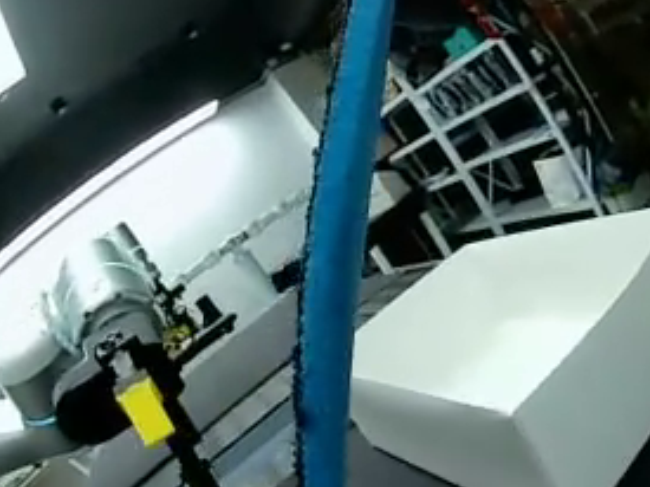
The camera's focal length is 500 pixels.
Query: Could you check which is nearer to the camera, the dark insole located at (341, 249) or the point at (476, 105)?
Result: Comparing how far the dark insole located at (341, 249) and the point at (476, 105) are from the camera, the nearer is the dark insole located at (341, 249).
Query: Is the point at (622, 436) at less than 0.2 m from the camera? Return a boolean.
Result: false
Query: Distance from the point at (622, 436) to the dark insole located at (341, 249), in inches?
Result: In the real scene, the dark insole located at (341, 249) and the point at (622, 436) are separated by 14.8 in, point to point.
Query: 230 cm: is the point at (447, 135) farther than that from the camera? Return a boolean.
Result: true
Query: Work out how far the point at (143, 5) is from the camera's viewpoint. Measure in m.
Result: The point at (143, 5) is at a depth of 3.684 m.
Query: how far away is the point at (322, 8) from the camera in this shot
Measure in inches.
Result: The point at (322, 8) is at a depth of 179.3 in.
